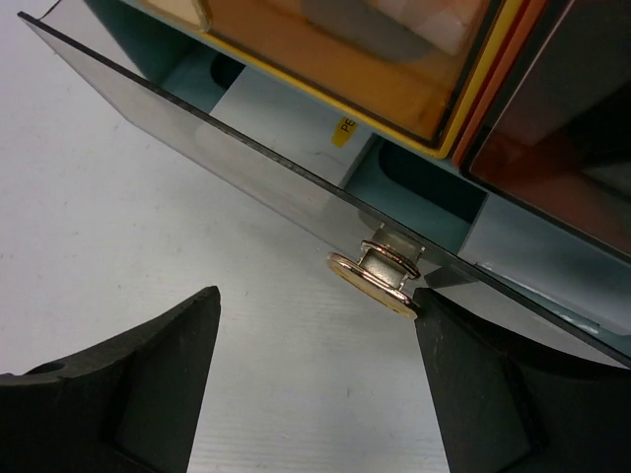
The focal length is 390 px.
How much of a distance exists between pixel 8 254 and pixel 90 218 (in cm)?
6.7

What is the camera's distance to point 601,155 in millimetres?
77

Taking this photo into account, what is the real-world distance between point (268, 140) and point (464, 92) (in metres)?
0.117

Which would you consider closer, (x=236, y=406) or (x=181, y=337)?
(x=181, y=337)

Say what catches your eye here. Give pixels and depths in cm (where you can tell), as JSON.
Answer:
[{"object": "small gold knob", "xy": [373, 281], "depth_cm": 13.6}, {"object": "yellow label", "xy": [345, 126]}, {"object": "drawer", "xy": [246, 163]}]

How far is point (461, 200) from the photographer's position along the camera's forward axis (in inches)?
7.30

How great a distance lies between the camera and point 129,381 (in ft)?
0.264

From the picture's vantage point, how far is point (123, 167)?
0.998 feet

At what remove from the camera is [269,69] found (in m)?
0.119

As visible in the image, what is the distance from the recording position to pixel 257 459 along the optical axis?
24.1 centimetres

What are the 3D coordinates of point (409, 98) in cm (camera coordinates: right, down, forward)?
(2.3, -3.6, 9.8)

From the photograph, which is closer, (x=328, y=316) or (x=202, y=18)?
(x=202, y=18)

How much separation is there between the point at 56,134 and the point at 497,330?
0.359 meters

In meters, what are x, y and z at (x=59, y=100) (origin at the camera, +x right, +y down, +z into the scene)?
(-0.222, -0.118, 0.326)

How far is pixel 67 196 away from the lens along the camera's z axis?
301mm

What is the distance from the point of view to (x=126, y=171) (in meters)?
0.303

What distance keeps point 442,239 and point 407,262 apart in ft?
0.181

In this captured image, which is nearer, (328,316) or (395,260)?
(395,260)
